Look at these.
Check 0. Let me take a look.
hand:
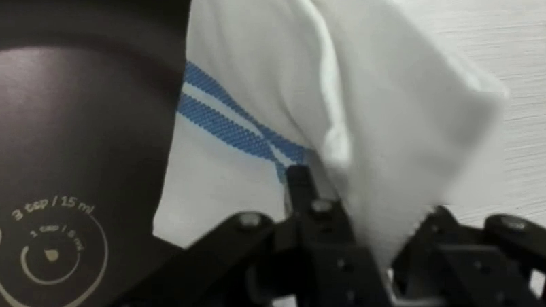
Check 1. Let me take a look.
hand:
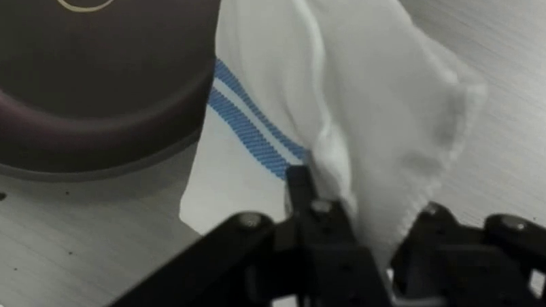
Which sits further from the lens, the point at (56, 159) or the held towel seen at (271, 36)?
the point at (56, 159)

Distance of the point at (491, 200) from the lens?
approx. 0.390 metres

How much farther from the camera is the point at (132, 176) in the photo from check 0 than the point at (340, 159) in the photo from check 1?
0.145 metres

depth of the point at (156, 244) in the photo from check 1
approx. 0.394 metres

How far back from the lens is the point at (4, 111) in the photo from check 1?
approx. 0.373 metres

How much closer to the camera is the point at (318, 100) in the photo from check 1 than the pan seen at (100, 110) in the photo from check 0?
0.139 metres

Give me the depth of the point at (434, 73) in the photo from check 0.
approx. 0.131 metres

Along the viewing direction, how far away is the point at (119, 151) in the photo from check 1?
approx. 0.361 metres

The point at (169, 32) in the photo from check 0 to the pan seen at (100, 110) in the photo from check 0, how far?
approx. 0.061 metres

